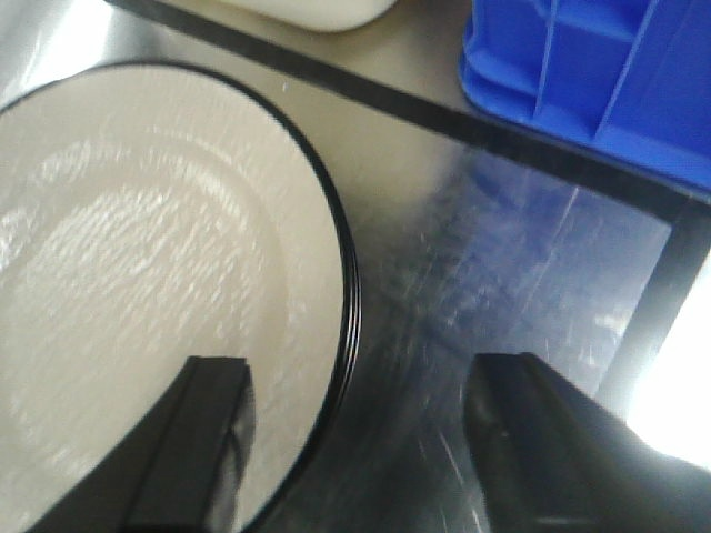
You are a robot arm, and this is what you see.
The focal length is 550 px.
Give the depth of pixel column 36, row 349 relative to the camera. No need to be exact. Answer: Roughly 26 centimetres.
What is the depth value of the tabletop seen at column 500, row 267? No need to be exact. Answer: Roughly 25 centimetres from the viewpoint.
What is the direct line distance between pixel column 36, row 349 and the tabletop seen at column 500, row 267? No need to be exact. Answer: roughly 22 centimetres
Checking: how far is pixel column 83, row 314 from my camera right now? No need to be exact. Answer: 26 centimetres or so.
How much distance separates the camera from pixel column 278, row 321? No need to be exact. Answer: Its depth is about 23 centimetres.
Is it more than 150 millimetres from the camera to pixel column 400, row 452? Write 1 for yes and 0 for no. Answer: 1
